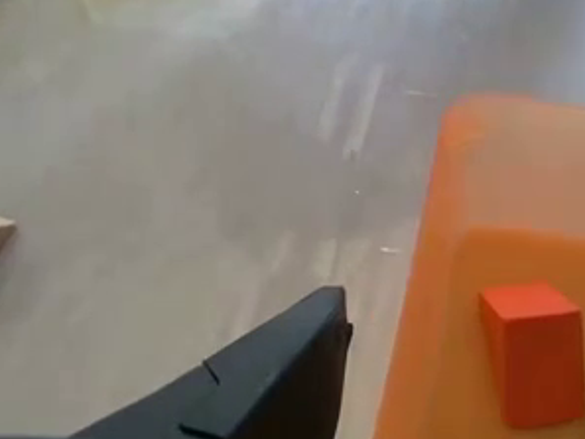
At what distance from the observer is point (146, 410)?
70 millimetres

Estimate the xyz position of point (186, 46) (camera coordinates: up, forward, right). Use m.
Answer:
(0.098, 0.375, -0.058)

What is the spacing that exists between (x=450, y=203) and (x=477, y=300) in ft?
0.168

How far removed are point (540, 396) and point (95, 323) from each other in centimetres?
17.7

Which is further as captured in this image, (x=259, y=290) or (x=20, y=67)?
(x=20, y=67)

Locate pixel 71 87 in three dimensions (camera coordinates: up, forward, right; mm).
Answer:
(70, 365, -115)

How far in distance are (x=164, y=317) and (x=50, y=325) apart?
4.6 centimetres

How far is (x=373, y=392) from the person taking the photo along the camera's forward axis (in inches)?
9.43

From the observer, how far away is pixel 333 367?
9.7cm

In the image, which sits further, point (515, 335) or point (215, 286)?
point (215, 286)

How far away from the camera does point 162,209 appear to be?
0.306 m

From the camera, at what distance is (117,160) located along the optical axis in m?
0.329

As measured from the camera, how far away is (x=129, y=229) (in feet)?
0.992

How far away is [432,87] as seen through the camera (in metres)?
0.333

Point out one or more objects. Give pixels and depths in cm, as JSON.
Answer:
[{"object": "red block", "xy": [534, 355], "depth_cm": 21.3}]

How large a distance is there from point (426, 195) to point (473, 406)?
0.101 metres

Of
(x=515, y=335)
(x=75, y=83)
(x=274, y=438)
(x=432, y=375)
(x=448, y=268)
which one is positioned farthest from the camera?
(x=75, y=83)

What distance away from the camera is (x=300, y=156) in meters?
0.315
